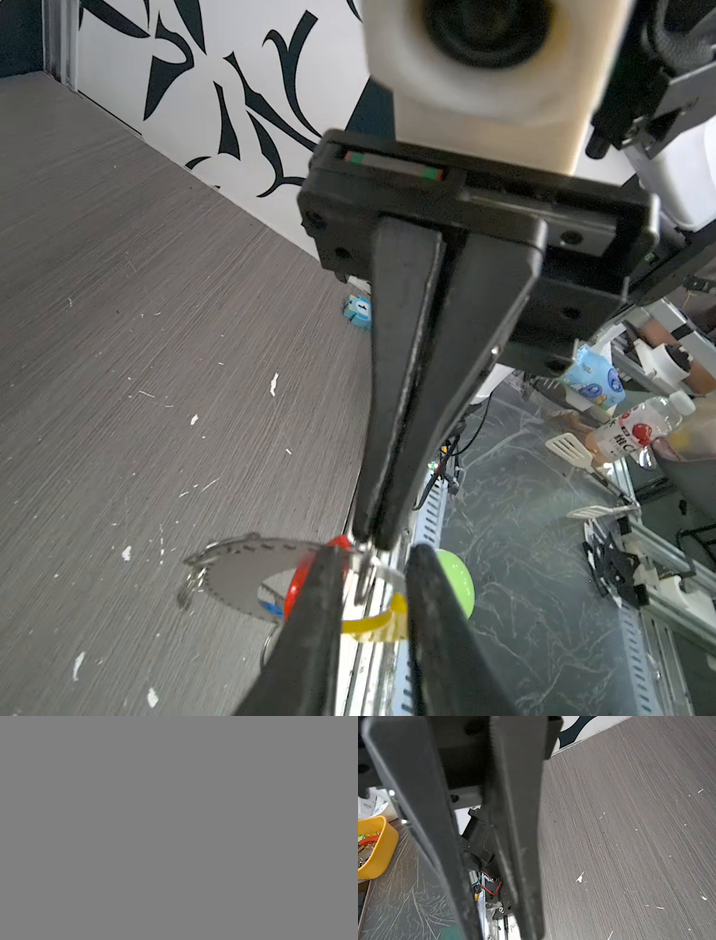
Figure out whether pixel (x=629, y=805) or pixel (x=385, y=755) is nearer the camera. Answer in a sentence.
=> Depth-wise, of pixel (x=385, y=755) and pixel (x=629, y=805), the nearer is pixel (x=385, y=755).
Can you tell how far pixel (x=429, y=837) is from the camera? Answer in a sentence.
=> Pixel (x=429, y=837) has a depth from the camera of 8.4 cm.
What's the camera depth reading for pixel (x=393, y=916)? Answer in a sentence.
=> Pixel (x=393, y=916) lies at roughly 59.8 cm from the camera.
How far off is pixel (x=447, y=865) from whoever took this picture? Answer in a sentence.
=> The estimated depth of pixel (x=447, y=865) from the camera is 8.5 cm.
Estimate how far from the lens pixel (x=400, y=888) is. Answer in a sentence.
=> From where the picture was taken, pixel (x=400, y=888) is about 63.6 cm away.
